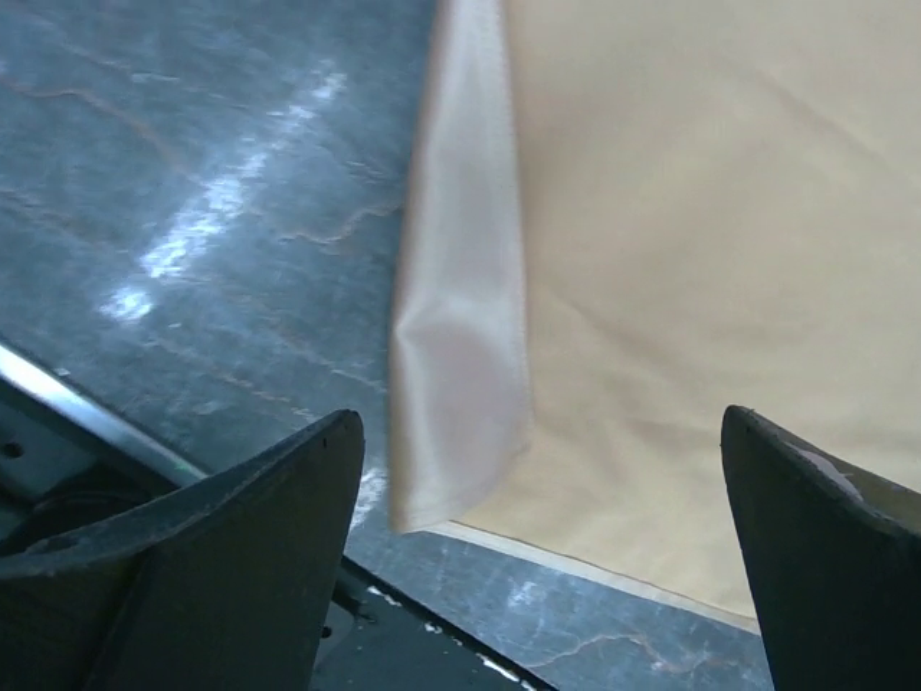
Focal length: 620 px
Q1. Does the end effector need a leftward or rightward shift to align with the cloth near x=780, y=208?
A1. right

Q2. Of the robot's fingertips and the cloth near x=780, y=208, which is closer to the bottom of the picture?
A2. the robot's fingertips

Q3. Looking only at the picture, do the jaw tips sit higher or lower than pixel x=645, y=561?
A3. higher

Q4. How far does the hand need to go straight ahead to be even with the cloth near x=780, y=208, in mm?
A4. 143

